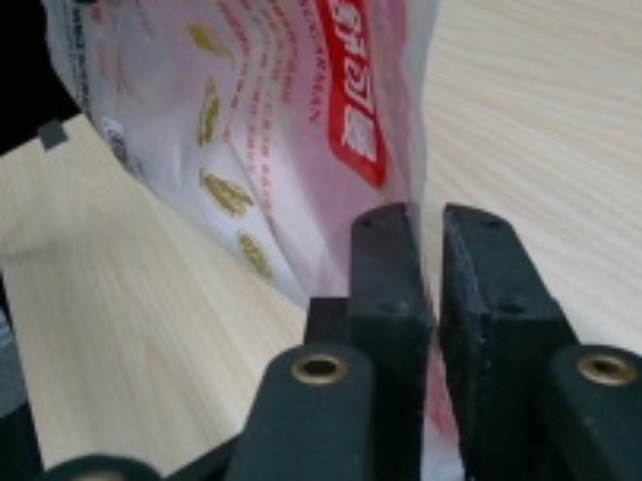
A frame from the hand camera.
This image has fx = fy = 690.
Input: Relative to the camera, is pixel (403, 473) nearer than pixel (494, 200)?
Output: yes
Input: How far does the camera sit from pixel (523, 324)? [centimetres]
Output: approx. 7.6 cm
Input: How far away does pixel (128, 409) sit from the point where this was shot? [centimetres]
Output: approx. 35.2 cm
Input: How far apart are pixel (222, 302) and pixel (523, 324) in real space, point to point? [centimetres]
Output: approx. 31.8 cm
Input: From the camera's point of view, is pixel (4, 166) more than 30 cm away?
Output: yes
